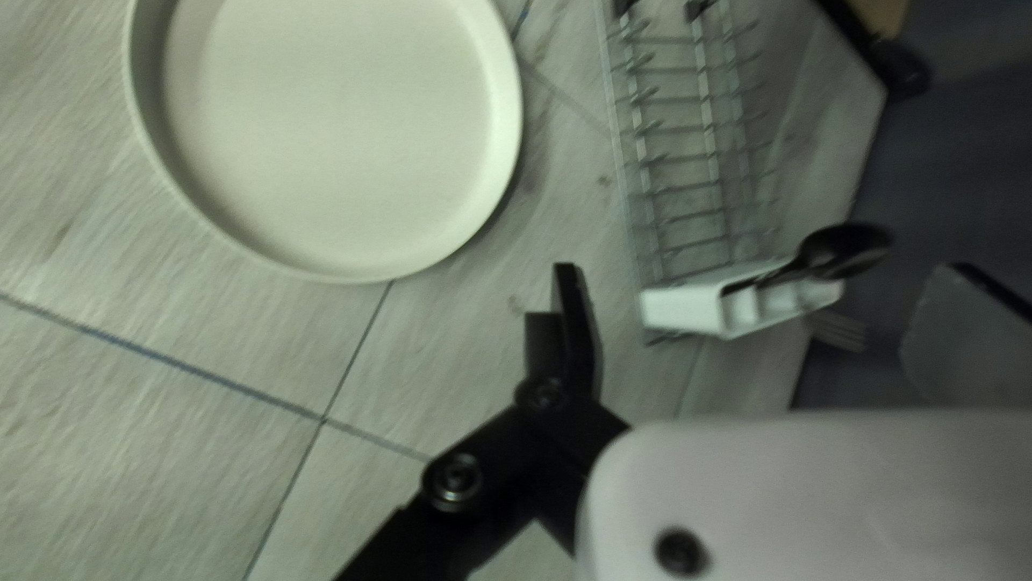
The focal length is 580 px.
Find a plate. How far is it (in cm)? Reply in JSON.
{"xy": [344, 119], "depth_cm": 39.2}
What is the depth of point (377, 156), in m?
0.403
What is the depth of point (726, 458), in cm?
7.8
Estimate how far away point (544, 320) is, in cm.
13.9
